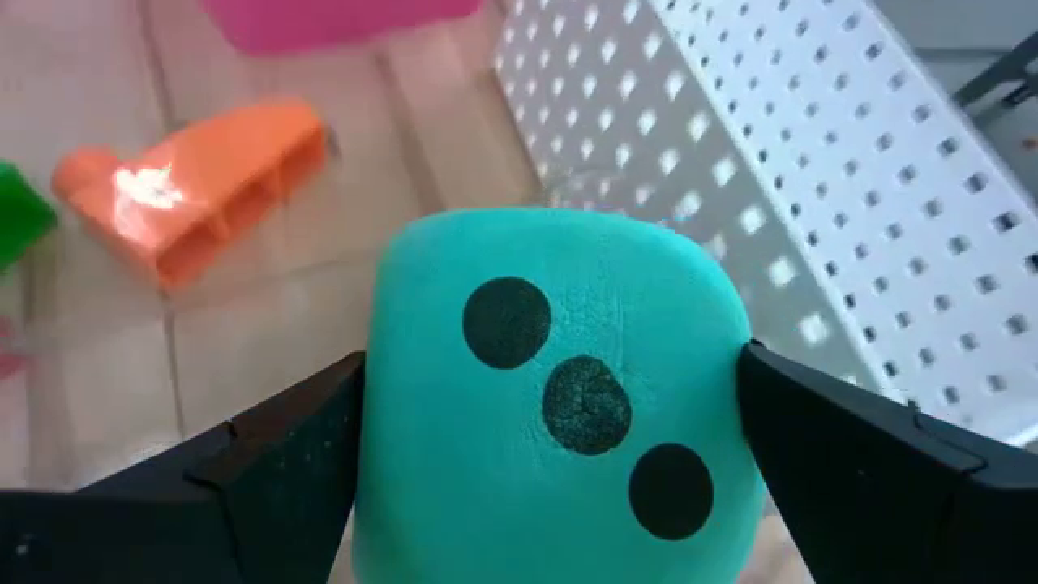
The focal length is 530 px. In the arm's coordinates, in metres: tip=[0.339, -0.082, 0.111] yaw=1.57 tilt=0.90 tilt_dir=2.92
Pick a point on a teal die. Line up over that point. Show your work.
Teal die: at (552, 412)
Where the gripper would land: (568, 379)
Error right in the image ≈ -0.008 m
Error up in the image ≈ -0.011 m
Image right, in the arm's axes = (cos(yaw), sin(yaw)) = (cos(1.57), sin(1.57)) = (0.001, 1.000)
Image up, in the arm's axes = (-sin(yaw), cos(yaw)) = (-1.000, 0.001)
Move = error right × image right + error up × image up = -0.008 × (0.001, 1.000) + (-0.011) × (-1.000, 0.001) = (0.011, -0.008) m
Goal = tip + move = (0.339, -0.082) + (0.011, -0.008) = (0.350, -0.090) m
Length of the move = √(0.011² + (-0.008)²) = 0.014 m
Lined up to begin with (within 0.02 m)? 0.014 < 0.02, so yes
